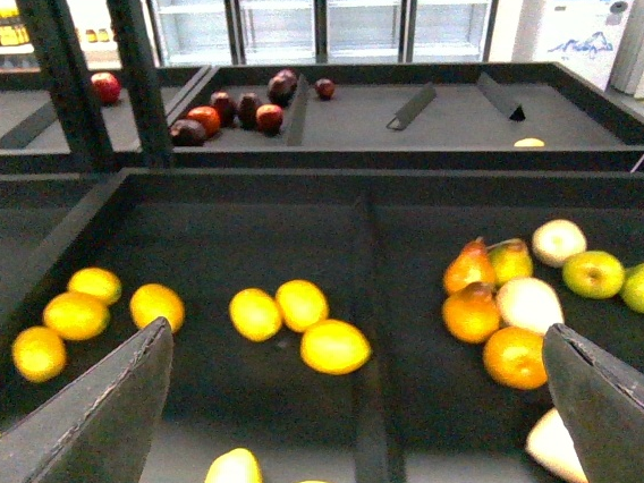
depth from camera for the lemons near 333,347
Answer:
56.1 cm
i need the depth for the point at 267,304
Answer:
63.1 cm
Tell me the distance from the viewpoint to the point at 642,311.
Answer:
64.4 cm
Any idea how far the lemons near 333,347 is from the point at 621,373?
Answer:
49.3 cm
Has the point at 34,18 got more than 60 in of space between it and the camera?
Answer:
No
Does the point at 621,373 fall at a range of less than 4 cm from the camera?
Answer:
No
